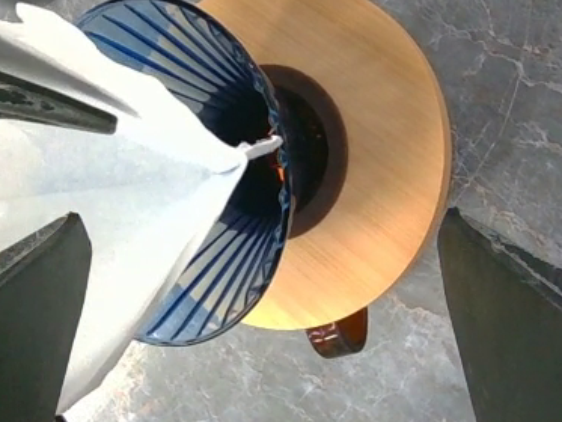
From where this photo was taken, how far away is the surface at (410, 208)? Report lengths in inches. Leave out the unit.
8
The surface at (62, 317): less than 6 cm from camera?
nope
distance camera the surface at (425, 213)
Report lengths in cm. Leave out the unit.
20
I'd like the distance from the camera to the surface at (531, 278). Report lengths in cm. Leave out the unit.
10
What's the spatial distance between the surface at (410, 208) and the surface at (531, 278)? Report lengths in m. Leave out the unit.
0.10
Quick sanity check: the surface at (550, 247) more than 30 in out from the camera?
nope
